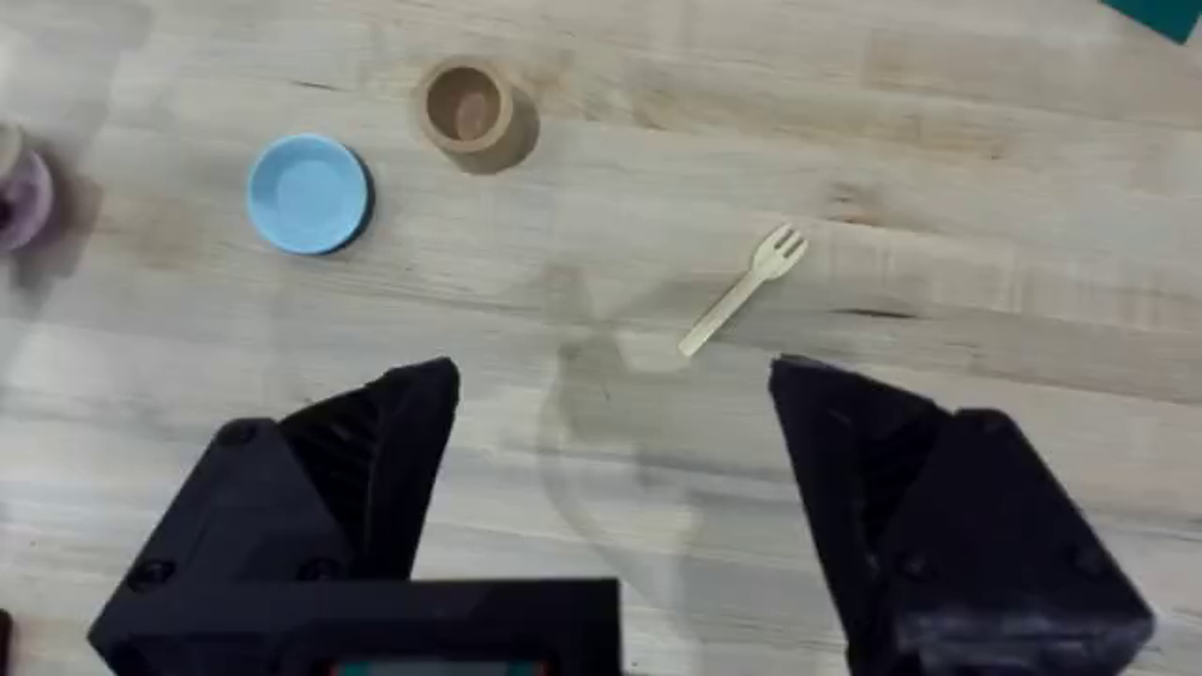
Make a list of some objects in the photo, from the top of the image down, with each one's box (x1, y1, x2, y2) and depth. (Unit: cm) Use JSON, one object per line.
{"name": "wooden cup", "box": [417, 56, 537, 175], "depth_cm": 43.4}
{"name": "blue plate", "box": [248, 135, 370, 254], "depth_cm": 45.7}
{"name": "purple round object", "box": [0, 150, 53, 252], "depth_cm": 44.7}
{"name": "wooden fork", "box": [678, 223, 808, 357], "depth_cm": 45.7}

